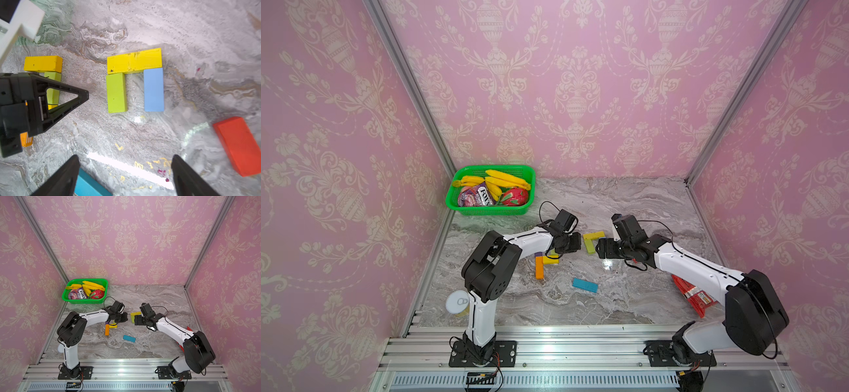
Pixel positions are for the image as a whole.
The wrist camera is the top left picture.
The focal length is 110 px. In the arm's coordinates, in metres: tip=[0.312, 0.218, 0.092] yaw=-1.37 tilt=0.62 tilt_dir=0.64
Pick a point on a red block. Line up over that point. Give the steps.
Red block: pixel (240, 147)
Going straight down, the gripper lands at: (140, 136)
Gap right in the image ≈ 0.124 m
Gap up in the image ≈ 0.000 m
Image right, in the arm's axes = (cos(yaw), sin(yaw)) = (cos(-1.37), sin(-1.37)) = (0.199, -0.980)
Image up, in the arm's axes = (-sin(yaw), cos(yaw)) = (0.980, 0.199)
Move = gap right × image right + gap up × image up = 0.124 × (0.199, -0.980) + 0.000 × (0.980, 0.199) = (0.025, -0.122) m
New position = tip + move = (0.312, 0.218) + (0.025, -0.122) = (0.337, 0.096) m
Length of the move = √(0.025² + (-0.122)²) = 0.125 m
Already lined up (within 0.02 m)? 0.125 ≥ 0.02, so no
